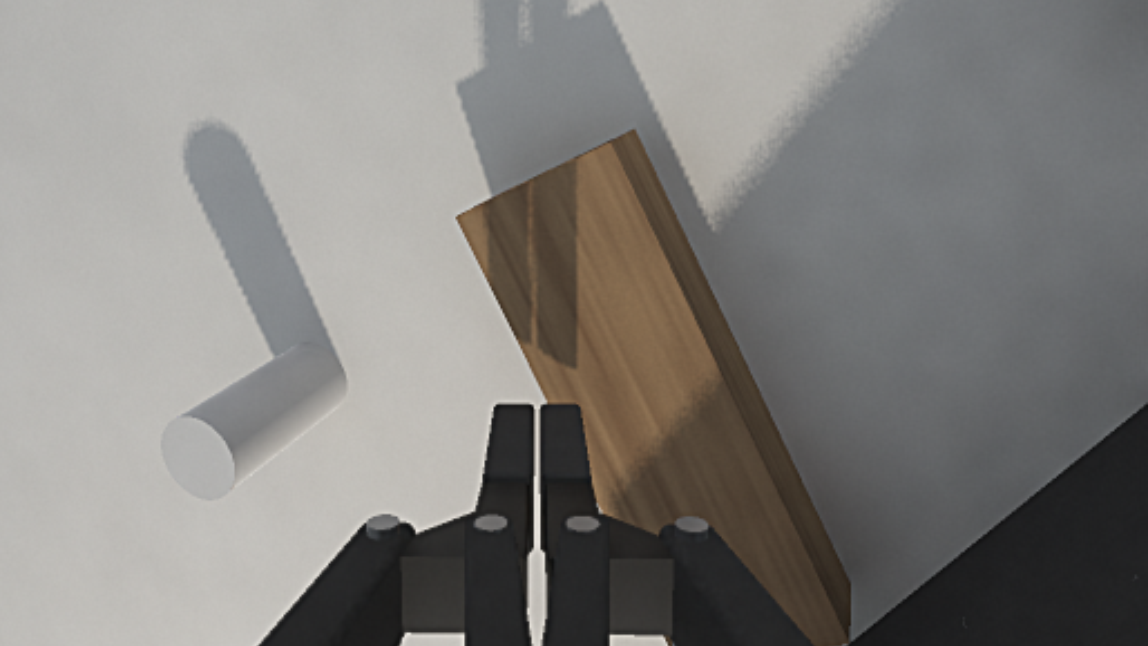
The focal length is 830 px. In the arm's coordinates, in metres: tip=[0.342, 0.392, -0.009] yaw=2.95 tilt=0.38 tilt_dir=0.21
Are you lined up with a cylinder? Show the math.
Cylinder: at (253, 421)
Spot straight below the gripper: (559, 405)
Error right in the picture: about -0.072 m
Error up in the picture: about -0.009 m
Picture right, in the arm's axes = (cos(yaw), sin(yaw)) = (cos(2.95), sin(2.95)) = (-0.982, 0.190)
Picture up, in the arm's axes = (-sin(yaw), cos(yaw)) = (-0.190, -0.982)
Move = error right * picture right + error up * picture up = -0.072 * (-0.982, 0.190) + (-0.009) * (-0.190, -0.982) = (0.072, -0.005) m
New position = tip + move = (0.342, 0.392) + (0.072, -0.005) = (0.414, 0.387) m
Length of the move = sqrt(0.072^2 + (-0.005)^2) = 0.072 m
Lined up (within 0.02 m)? 0.072 >= 0.02, so no
